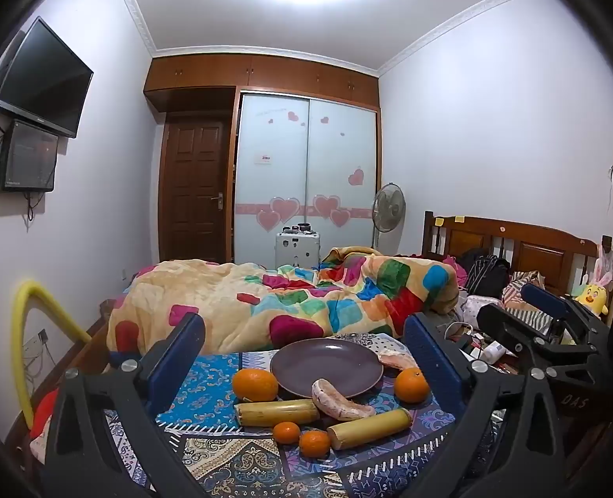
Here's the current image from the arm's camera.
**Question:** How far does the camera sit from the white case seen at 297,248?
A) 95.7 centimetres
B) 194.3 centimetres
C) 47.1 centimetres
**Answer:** B)

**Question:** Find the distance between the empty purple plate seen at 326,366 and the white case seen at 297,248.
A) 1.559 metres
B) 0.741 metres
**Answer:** A)

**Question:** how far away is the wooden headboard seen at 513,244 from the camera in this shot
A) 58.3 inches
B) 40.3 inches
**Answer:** B)

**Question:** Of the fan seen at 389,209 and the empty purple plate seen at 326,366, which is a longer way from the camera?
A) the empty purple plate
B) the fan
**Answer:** B)

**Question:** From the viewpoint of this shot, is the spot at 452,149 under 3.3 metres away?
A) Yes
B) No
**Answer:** A)

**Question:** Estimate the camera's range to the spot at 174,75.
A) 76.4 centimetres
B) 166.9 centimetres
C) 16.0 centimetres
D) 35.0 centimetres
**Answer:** B)

